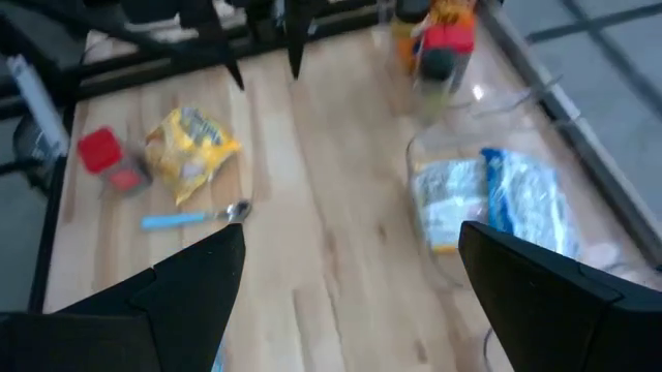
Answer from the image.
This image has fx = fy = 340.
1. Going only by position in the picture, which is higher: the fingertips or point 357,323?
The fingertips
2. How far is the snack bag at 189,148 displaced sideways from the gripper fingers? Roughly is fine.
205 millimeters to the left
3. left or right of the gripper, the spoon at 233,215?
Left
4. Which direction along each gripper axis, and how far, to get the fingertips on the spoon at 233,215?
140 millimeters to the left, 144 millimeters down and 315 millimeters forward
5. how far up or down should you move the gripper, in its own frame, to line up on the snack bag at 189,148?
62 millimeters down
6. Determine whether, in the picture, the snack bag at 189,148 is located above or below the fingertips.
Above
